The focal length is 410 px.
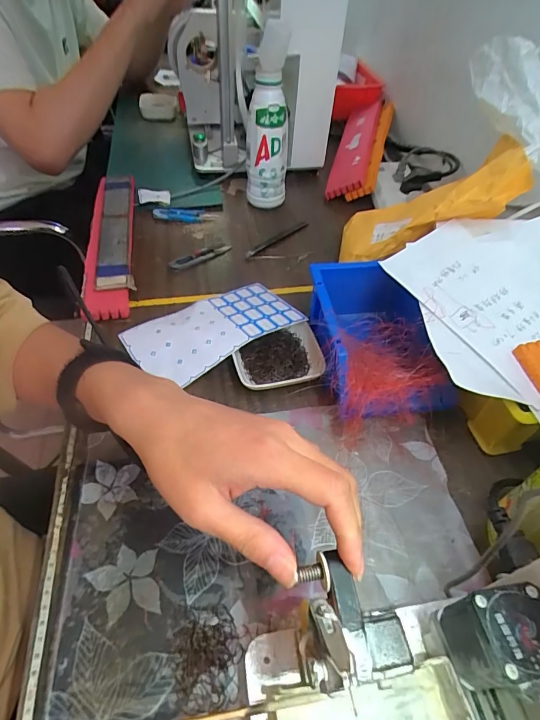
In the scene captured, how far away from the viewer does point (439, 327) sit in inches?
15.58

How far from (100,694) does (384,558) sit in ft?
0.75

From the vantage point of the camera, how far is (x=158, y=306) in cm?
53.8

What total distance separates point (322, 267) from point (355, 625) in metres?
0.37

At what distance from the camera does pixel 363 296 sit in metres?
0.45

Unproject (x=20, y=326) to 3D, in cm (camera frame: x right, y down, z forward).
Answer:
(-20.9, -2.8, 34.1)

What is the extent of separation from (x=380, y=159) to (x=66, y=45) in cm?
67.8

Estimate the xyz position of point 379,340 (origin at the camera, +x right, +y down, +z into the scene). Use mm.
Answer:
(115, -21, 429)

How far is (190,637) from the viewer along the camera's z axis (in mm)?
296

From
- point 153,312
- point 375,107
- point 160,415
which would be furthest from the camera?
point 375,107

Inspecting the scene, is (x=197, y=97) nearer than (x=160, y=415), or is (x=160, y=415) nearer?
(x=160, y=415)

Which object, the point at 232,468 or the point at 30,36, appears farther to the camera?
the point at 30,36

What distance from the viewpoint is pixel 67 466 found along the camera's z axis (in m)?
0.38

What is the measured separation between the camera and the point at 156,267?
58.7 cm

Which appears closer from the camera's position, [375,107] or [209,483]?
[209,483]

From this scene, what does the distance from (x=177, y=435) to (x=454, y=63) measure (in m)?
0.91

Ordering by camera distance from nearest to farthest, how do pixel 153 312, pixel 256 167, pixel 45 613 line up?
pixel 45 613
pixel 153 312
pixel 256 167

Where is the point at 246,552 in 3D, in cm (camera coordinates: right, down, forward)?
(-1.2, 10.0, 21.1)

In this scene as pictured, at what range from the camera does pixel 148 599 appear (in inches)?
12.31

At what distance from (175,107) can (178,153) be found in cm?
19.4

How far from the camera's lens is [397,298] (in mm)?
433

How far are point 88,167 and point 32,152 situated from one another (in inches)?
14.48

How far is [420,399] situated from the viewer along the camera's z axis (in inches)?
15.80
